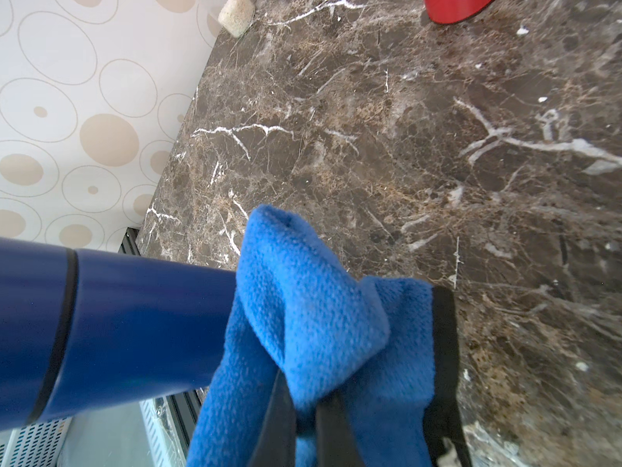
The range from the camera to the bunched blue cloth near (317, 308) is 7.5 centimeters.
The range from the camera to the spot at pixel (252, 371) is 9.1 centimeters.
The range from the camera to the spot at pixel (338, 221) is 26.3 centimeters.
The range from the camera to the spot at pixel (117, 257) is 12.1 centimeters.
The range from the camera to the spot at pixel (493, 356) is 16.9 centimeters.
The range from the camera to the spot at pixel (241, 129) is 41.4 centimeters.
